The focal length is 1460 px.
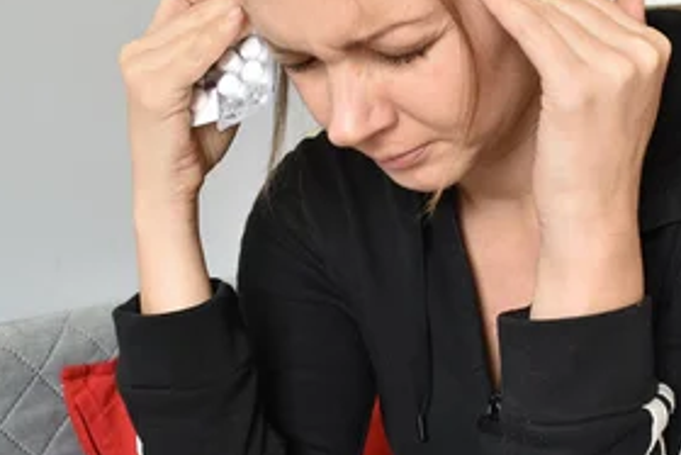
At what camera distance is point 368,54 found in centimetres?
97

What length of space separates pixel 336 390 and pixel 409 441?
8 cm

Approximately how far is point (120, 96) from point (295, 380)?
65 centimetres

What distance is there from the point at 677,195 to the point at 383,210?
11.8 inches

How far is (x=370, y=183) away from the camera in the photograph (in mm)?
1252

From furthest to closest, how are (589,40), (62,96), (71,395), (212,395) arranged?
(62,96) → (71,395) → (212,395) → (589,40)

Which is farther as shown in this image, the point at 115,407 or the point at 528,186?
the point at 115,407

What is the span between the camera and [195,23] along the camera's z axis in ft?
3.80

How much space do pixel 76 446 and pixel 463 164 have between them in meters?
0.65

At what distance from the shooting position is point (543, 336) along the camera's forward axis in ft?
3.10

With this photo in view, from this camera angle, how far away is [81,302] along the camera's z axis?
180 cm

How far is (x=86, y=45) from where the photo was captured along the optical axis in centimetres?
175

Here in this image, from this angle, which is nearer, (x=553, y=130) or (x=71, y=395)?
(x=553, y=130)

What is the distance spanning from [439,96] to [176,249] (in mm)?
305

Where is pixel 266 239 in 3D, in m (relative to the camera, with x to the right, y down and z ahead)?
(-0.06, 0.01, 1.28)

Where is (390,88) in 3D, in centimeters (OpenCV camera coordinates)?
(3, -9, 98)

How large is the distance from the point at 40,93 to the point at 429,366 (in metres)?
0.71

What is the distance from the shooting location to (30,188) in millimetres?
1713

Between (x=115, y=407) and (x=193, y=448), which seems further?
(x=115, y=407)

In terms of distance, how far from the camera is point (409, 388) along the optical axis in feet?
4.00

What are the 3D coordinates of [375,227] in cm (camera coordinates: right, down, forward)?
(3, 0, 123)

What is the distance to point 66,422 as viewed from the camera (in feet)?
4.91

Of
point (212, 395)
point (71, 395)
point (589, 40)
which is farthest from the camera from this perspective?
point (71, 395)
